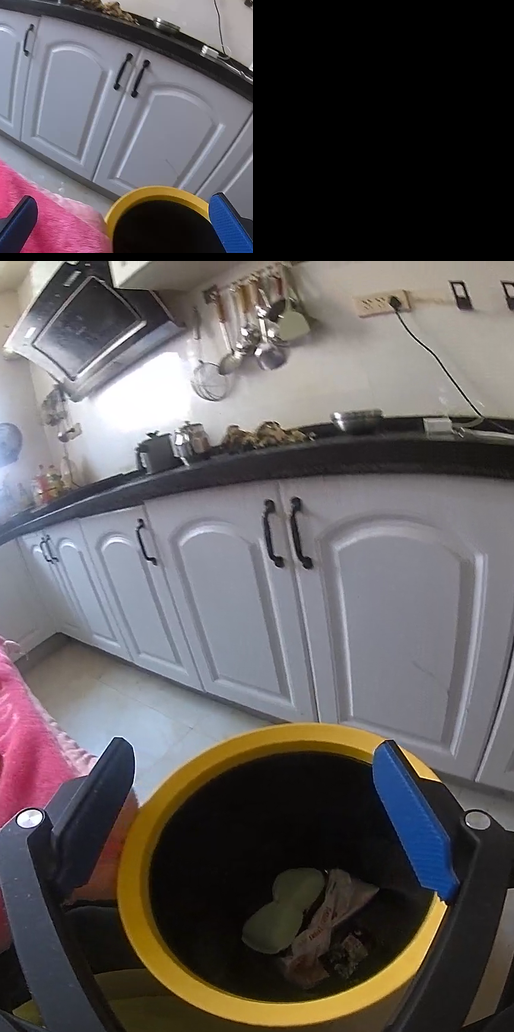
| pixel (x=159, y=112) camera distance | 26.5 inches. |
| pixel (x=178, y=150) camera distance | 27.7 inches. |
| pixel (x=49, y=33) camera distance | 26.3 inches. |
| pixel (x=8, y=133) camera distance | 37.2 inches. |
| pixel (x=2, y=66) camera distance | 31.2 inches. |
